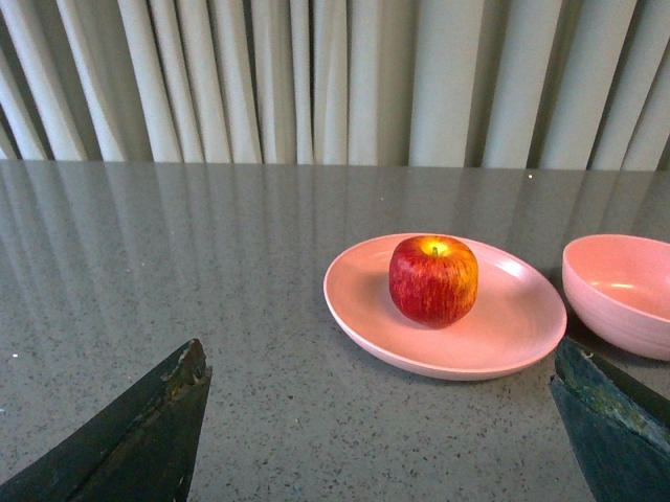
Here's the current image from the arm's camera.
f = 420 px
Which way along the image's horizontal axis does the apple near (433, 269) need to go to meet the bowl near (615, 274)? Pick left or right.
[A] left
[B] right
B
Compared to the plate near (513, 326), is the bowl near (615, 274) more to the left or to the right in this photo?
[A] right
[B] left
A
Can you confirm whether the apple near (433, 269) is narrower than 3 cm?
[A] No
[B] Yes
A
